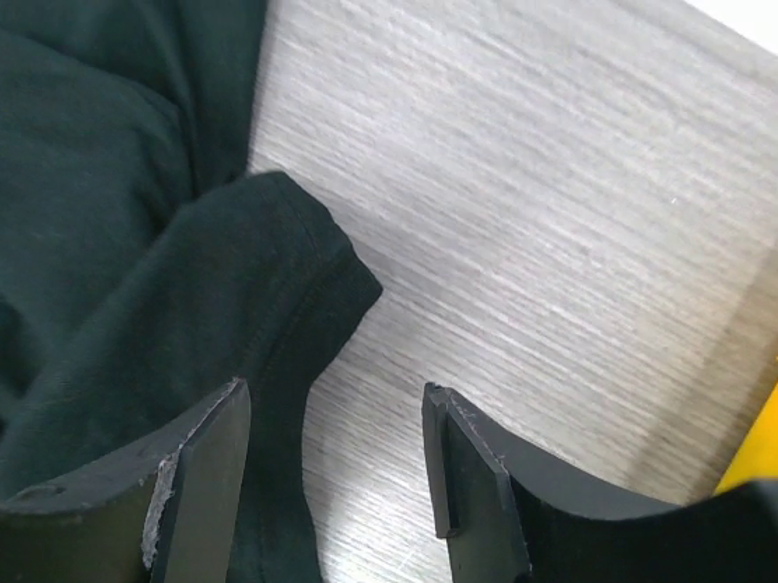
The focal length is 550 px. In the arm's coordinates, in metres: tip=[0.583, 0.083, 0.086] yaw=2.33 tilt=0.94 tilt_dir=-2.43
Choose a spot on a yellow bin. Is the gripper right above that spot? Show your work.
Yellow bin: pixel (763, 455)
Going straight down, the gripper lands at: (330, 392)
Gap right in the picture ≈ 0.159 m
Gap up in the picture ≈ -0.023 m
Picture right, in the arm's axes = (cos(yaw), sin(yaw)) = (cos(2.33), sin(2.33)) = (-0.688, 0.725)
Picture up, in the arm's axes = (-sin(yaw), cos(yaw)) = (-0.725, -0.688)
Move = gap right × picture right + gap up × picture up = 0.159 × (-0.688, 0.725) + (-0.023) × (-0.725, -0.688) = (-0.093, 0.131) m
New position = tip + move = (0.583, 0.083) + (-0.093, 0.131) = (0.490, 0.214) m
Distance to move = √((-0.093)² + 0.131²) = 0.161 m
Lined up (within 0.02 m)? 0.161 ≥ 0.02, so no
